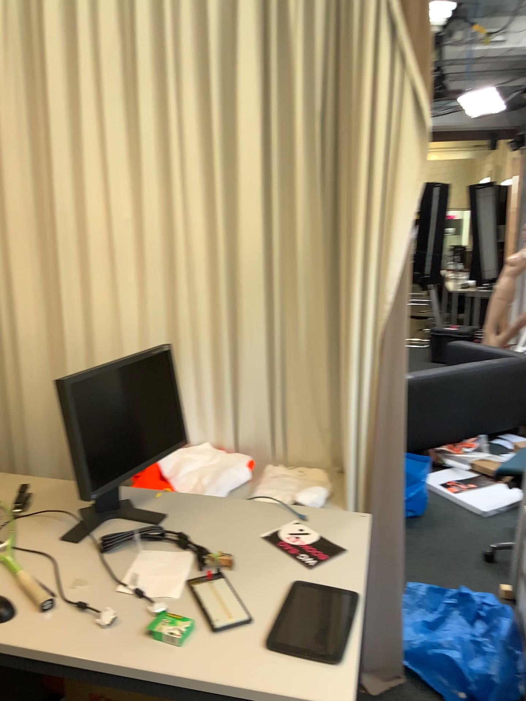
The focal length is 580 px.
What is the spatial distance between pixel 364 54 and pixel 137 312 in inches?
47.5

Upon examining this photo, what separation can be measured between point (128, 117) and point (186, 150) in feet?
0.79

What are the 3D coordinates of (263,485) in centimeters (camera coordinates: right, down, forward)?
(0, 53, 219)

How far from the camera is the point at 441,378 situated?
4168 mm

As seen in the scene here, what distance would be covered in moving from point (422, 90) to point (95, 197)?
1.18m

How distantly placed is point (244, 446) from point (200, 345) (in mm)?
455

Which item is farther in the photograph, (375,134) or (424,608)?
(424,608)

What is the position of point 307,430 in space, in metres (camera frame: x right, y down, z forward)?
(0.18, 0.34, 2.30)

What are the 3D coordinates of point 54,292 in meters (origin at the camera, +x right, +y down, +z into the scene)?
(-0.80, -0.19, 2.27)

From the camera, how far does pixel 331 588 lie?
1.46 metres

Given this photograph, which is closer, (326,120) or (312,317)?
(326,120)

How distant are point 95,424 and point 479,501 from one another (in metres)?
2.46

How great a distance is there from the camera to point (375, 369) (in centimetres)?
191

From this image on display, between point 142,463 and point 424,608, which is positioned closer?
point 142,463

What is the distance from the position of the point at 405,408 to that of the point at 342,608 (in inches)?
108

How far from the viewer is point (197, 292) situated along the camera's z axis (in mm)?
2217

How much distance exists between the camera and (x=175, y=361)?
234 centimetres

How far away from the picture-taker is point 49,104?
6.88ft

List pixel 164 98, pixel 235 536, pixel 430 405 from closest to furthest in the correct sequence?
pixel 235 536, pixel 164 98, pixel 430 405

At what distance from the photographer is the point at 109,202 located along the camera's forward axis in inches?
84.7

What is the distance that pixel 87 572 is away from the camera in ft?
5.01

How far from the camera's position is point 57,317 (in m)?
2.29

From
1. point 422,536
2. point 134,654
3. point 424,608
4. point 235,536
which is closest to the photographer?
point 134,654
